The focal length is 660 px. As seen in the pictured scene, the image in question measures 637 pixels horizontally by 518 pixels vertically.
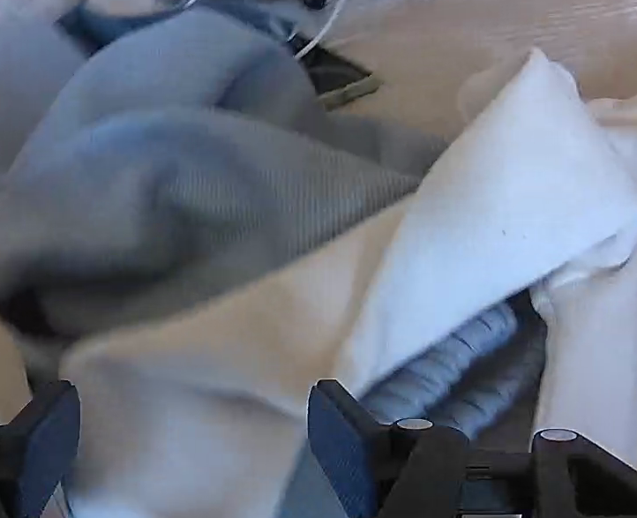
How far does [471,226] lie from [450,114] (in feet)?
0.562

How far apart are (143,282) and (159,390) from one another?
7.8 cm

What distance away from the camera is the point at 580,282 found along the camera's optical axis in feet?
0.743

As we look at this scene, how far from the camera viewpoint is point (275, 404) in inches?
8.44

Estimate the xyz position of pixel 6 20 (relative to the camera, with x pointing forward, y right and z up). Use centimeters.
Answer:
(48.1, -25.4, 20.0)

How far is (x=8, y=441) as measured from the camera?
9.4cm

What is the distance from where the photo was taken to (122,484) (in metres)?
0.196

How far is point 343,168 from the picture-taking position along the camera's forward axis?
0.941 ft

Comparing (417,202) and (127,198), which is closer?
(417,202)

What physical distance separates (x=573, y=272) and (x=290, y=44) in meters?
0.327

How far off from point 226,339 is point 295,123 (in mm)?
177

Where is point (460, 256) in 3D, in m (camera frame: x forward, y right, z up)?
(0.225, 0.049, 0.001)

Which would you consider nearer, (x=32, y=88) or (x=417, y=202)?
(x=417, y=202)

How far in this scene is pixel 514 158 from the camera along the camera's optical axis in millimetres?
223

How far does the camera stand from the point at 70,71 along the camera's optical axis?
38.3 centimetres

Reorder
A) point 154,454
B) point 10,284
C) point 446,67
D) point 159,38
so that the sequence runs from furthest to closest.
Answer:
point 446,67 > point 159,38 > point 10,284 > point 154,454

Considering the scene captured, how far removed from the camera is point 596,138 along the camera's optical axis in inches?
8.93

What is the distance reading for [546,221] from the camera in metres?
0.223

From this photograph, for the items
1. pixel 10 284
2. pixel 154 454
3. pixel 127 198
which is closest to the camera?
pixel 154 454

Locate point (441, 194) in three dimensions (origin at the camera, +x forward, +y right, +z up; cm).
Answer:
(22.4, 4.3, 2.2)

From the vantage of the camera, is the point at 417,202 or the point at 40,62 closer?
the point at 417,202

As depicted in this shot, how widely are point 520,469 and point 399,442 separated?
0.021 metres

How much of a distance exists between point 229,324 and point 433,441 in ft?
0.418
